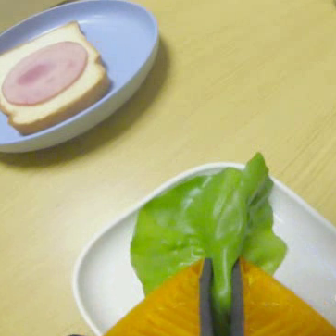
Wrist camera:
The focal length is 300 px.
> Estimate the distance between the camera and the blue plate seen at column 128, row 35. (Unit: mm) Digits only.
264
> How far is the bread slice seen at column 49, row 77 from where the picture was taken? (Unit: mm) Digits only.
226
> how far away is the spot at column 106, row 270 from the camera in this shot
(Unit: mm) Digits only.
168
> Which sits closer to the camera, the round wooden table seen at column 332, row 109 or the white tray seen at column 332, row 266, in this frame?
white tray
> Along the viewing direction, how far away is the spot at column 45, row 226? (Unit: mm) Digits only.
190
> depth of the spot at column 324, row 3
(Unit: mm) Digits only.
293
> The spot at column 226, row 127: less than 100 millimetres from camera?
No
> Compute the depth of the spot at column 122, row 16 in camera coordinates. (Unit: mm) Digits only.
272
